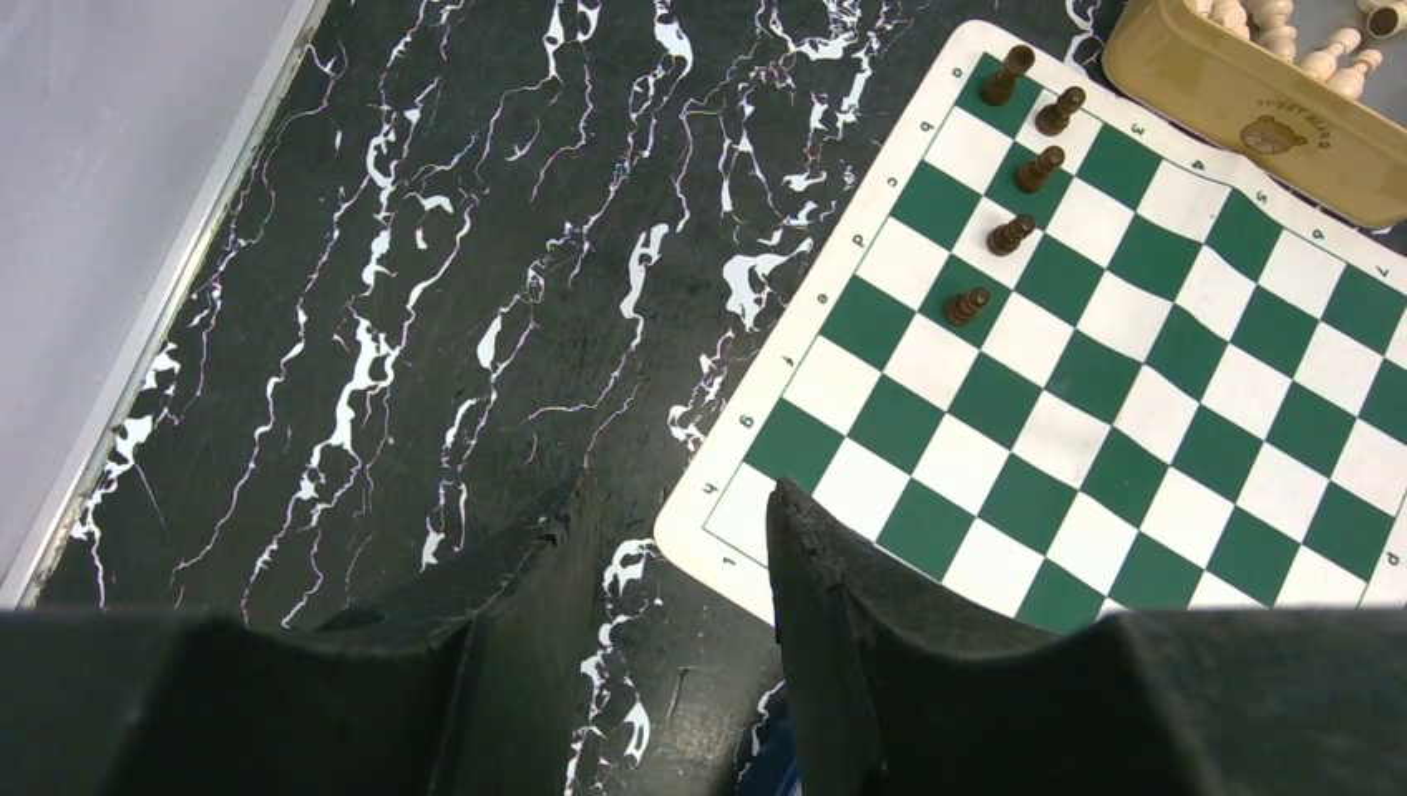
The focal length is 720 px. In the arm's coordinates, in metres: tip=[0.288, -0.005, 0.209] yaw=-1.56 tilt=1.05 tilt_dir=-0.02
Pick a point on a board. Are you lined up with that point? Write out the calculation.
Board: at (1115, 448)
Where the gripper would land if lowered straight down: (663, 514)
Offset right in the image ≈ 0.223 m
Offset up in the image ≈ 0.033 m
Image right, in the arm's axes = (cos(yaw), sin(yaw)) = (cos(-1.56), sin(-1.56)) = (0.011, -1.000)
Image up, in the arm's axes = (-sin(yaw), cos(yaw)) = (1.000, 0.011)
Move = offset right * image right + offset up * image up = 0.223 * (0.011, -1.000) + 0.033 * (1.000, 0.011) = (0.035, -0.223) m
Target = tip + move = (0.288, -0.005) + (0.035, -0.223) = (0.323, -0.228) m
Distance to move = sqrt(0.035^2 + (-0.223)^2) = 0.226 m
Lined up (within 0.02 m)? 0.226 >= 0.02, so no
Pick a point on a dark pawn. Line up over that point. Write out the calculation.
Dark pawn: at (999, 83)
Where the gripper would land if lowered straight down: (663, 514)
Offset right in the image ≈ 0.172 m
Offset up in the image ≈ 0.220 m
Image right, in the arm's axes = (cos(yaw), sin(yaw)) = (cos(-1.56), sin(-1.56)) = (0.011, -1.000)
Image up, in the arm's axes = (-sin(yaw), cos(yaw)) = (1.000, 0.011)
Move = offset right * image right + offset up * image up = 0.172 * (0.011, -1.000) + 0.220 * (1.000, 0.011) = (0.222, -0.170) m
Target = tip + move = (0.288, -0.005) + (0.222, -0.170) = (0.510, -0.175) m
Distance to move = sqrt(0.222^2 + (-0.170)^2) = 0.280 m
Lined up before moving (within 0.02 m)? 0.280 >= 0.02, so no
